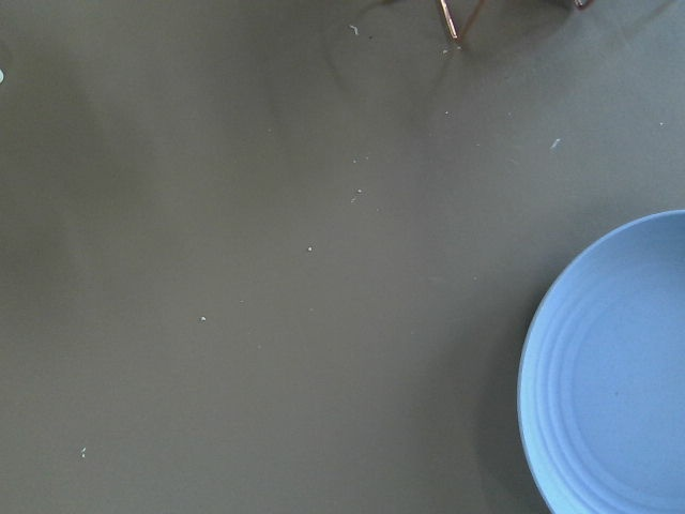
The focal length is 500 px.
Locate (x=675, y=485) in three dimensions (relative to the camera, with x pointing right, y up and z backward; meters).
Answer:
(0.209, -0.142, -0.311)

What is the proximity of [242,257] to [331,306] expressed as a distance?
6.4 centimetres

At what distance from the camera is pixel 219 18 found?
0.32 meters

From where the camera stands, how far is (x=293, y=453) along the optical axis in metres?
0.30

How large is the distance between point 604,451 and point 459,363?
4.13 inches

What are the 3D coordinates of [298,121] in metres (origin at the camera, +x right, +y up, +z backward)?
(-0.029, 0.089, -0.320)

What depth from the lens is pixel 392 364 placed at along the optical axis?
12.28 inches

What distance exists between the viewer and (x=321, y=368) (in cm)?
31.0

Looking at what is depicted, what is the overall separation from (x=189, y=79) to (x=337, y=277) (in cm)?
15.8

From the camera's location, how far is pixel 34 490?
298mm

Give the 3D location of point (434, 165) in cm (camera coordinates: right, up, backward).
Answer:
(5.9, 6.1, -32.2)

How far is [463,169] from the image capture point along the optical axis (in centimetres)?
32.2

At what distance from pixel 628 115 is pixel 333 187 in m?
0.20

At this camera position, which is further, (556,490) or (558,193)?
(558,193)

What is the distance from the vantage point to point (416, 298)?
1.035 feet

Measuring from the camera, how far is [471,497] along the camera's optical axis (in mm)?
308

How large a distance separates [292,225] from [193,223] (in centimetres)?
6.2

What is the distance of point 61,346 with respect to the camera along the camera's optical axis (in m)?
0.30

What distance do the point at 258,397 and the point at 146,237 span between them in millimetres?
122
